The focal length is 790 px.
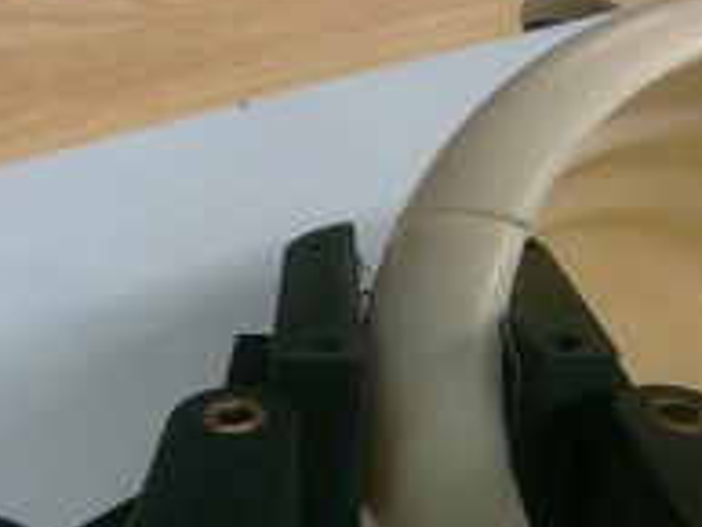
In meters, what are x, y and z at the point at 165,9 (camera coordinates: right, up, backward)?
(-0.067, 0.092, -0.284)

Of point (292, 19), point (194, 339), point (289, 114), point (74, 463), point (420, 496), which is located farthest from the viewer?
point (292, 19)

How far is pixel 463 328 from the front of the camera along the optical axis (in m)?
0.073

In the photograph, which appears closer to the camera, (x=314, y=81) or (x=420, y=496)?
(x=420, y=496)

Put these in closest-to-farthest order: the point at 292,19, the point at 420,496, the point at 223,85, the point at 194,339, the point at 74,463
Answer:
1. the point at 420,496
2. the point at 74,463
3. the point at 194,339
4. the point at 223,85
5. the point at 292,19

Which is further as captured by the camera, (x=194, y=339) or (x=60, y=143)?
(x=60, y=143)

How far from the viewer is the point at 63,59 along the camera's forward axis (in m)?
0.262

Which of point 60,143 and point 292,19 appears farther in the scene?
point 292,19

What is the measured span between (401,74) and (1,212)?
0.421ft

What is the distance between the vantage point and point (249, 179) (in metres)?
0.222

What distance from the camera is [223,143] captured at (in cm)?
22.8

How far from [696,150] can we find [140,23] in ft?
0.724

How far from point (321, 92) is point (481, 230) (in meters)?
0.178

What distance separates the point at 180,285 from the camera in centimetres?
20.0

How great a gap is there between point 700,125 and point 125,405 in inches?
5.28

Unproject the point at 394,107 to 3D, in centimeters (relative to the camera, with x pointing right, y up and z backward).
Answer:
(1.3, 4.9, -24.6)

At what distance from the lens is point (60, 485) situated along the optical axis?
16.9 centimetres

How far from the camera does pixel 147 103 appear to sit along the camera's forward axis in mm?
258

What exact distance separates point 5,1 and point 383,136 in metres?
0.146

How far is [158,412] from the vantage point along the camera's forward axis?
0.594ft

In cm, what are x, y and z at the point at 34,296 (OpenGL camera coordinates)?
(-7.8, -0.8, -19.2)

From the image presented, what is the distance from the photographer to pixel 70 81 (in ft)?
0.846
